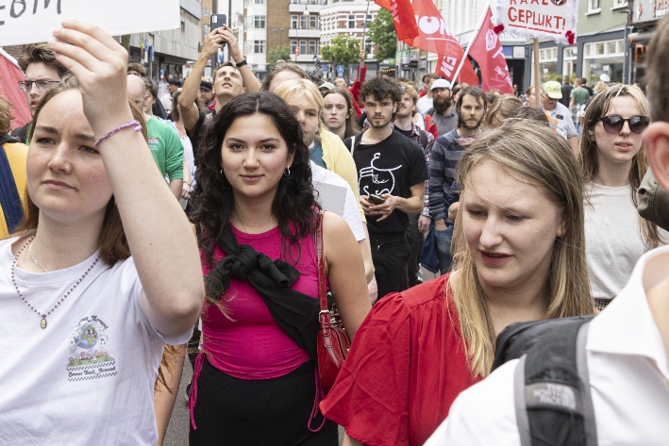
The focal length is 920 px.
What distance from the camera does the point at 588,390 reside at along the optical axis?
1.19 metres

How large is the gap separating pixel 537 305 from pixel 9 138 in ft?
5.81

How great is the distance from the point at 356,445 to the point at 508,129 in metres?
0.93

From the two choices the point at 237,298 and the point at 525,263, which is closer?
the point at 525,263

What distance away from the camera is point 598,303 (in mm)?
3517

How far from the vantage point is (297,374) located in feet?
9.67

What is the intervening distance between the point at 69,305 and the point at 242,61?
15.4 ft

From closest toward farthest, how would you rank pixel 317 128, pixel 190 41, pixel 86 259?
1. pixel 86 259
2. pixel 317 128
3. pixel 190 41

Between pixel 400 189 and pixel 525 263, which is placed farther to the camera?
pixel 400 189

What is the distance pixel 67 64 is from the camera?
5.69 ft

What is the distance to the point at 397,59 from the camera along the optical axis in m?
62.4

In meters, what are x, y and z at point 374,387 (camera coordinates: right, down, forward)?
(0.09, 0.37, 2.10)

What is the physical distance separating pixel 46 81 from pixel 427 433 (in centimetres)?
364

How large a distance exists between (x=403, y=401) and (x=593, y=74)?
35.1 meters

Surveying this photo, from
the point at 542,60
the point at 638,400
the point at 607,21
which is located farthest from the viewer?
the point at 542,60

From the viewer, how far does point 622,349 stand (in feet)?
3.91

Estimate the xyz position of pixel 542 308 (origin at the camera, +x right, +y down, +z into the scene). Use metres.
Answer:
(0.52, 0.21, 2.37)

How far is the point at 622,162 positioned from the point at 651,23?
27082 mm

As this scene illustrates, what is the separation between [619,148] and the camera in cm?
388

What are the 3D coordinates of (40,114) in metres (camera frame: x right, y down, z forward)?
(-0.69, -0.25, 2.11)

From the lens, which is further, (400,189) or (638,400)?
(400,189)

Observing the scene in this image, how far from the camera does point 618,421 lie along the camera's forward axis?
1.17 metres

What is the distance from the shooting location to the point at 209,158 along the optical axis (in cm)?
343
